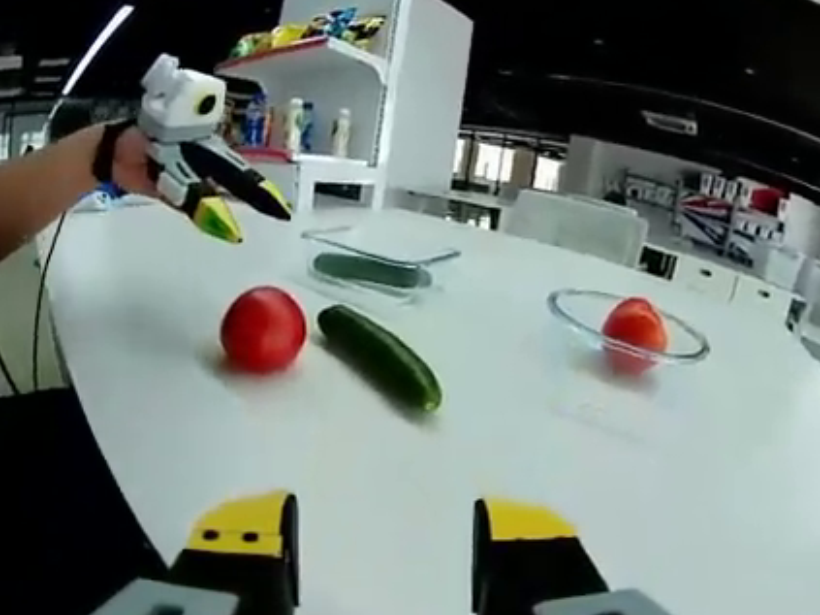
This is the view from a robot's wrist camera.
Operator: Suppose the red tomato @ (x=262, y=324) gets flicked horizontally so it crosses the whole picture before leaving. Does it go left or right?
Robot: right
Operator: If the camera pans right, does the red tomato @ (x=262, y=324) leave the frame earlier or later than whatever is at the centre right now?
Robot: earlier
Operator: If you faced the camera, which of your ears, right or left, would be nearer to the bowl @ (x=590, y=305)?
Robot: left
